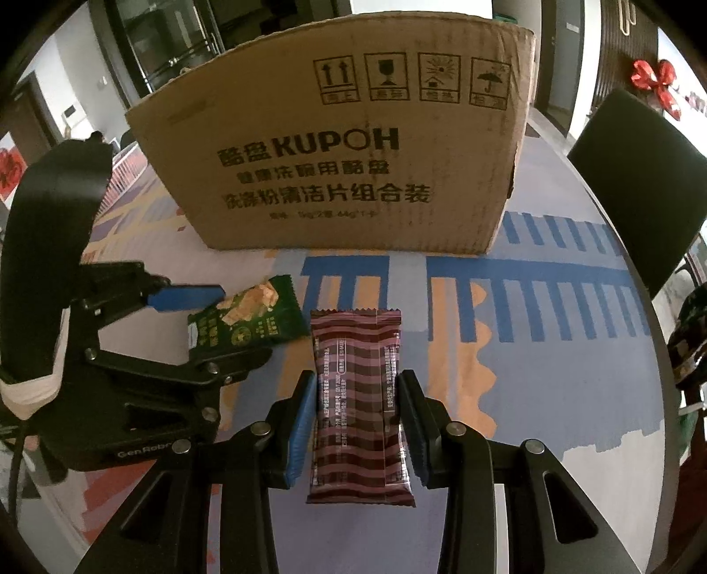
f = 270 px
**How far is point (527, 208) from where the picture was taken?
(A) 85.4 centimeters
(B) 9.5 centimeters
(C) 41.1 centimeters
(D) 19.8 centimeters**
(D)

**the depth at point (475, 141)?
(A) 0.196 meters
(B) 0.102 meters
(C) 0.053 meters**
(B)

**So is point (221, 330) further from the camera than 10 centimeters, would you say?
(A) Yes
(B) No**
(A)

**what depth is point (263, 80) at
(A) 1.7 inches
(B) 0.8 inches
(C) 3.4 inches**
(C)

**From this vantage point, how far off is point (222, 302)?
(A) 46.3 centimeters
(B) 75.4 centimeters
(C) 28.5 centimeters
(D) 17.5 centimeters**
(D)

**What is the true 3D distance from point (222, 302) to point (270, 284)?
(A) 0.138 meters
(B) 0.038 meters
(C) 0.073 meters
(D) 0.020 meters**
(B)

